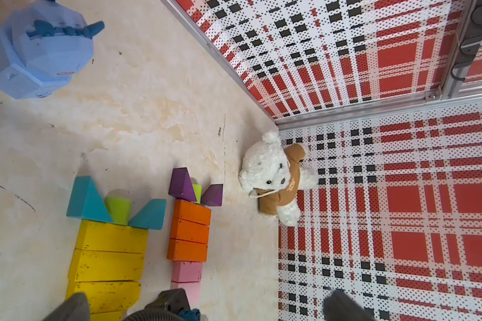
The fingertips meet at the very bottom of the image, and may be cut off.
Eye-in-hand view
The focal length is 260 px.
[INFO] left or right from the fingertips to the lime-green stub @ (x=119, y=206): left
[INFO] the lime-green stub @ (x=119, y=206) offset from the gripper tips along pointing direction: 8 inches
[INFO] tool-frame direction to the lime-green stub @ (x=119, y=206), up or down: down
